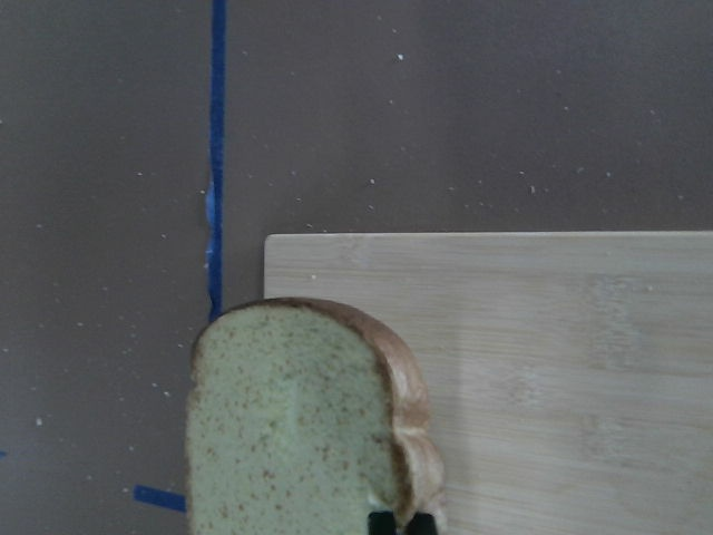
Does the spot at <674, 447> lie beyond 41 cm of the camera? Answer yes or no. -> No
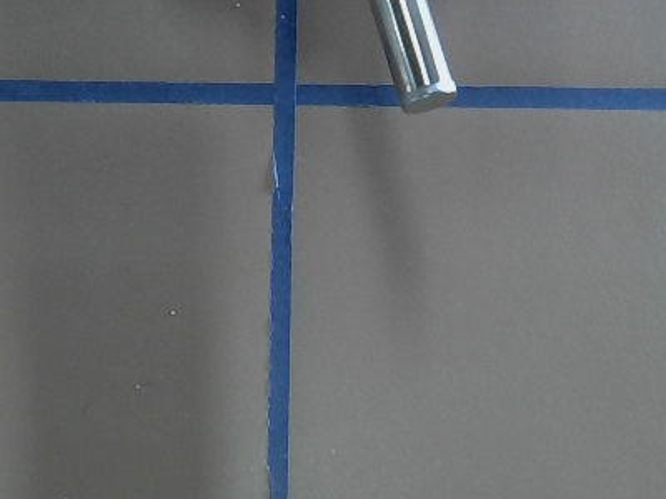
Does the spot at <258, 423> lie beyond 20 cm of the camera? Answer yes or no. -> Yes
